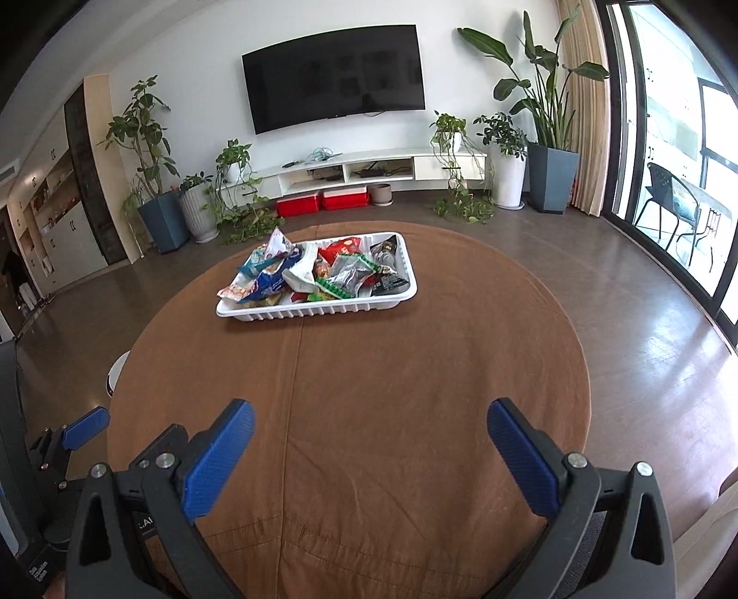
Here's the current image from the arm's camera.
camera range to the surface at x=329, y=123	1871 millimetres
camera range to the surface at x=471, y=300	392 millimetres
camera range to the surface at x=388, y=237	499 millimetres
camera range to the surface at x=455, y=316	370 millimetres
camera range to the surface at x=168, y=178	1900 millimetres
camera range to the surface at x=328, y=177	2122 millimetres
